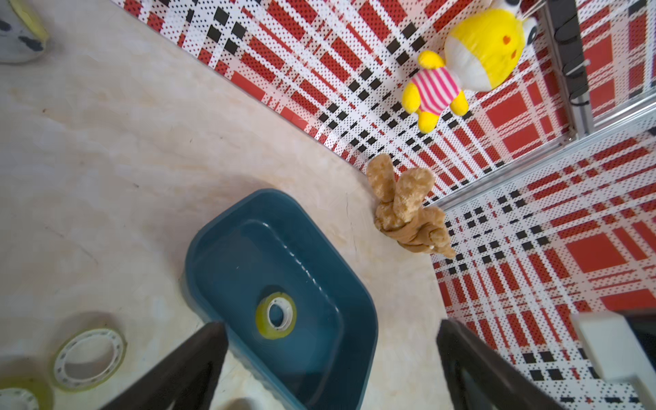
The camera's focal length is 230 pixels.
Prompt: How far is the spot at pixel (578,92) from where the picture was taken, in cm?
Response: Estimated at 46.6cm.

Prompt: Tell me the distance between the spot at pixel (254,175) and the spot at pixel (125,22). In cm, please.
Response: My estimate is 27.4cm.

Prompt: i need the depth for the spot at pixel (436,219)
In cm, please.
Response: I'd estimate 59.3cm.

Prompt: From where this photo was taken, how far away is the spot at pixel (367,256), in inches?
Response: About 19.5in.

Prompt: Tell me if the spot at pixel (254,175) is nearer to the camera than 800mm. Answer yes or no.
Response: Yes

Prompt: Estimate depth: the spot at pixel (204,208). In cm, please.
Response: Its depth is about 29.6cm.

